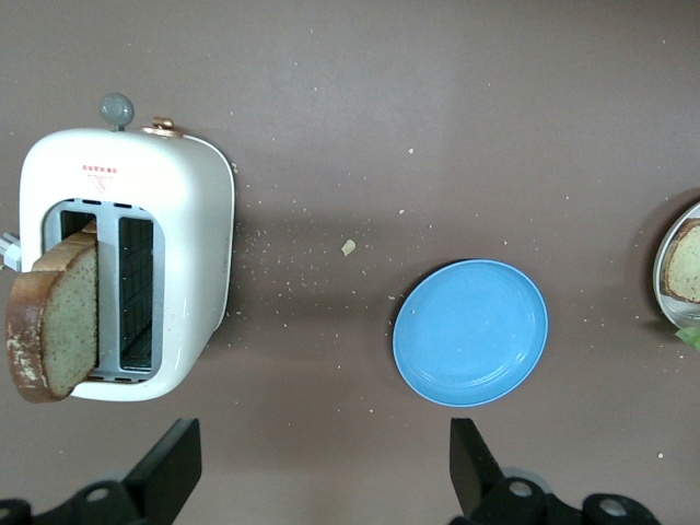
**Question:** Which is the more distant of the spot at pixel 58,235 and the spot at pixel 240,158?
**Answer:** That would be the spot at pixel 240,158.

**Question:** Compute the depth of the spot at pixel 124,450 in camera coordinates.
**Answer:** The depth is 21.5 inches.

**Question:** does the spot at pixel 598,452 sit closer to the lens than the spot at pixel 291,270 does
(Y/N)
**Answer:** N

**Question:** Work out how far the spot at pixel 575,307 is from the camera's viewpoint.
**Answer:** I'd say 21.8 inches.

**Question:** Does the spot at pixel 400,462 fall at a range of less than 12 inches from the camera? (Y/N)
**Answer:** N

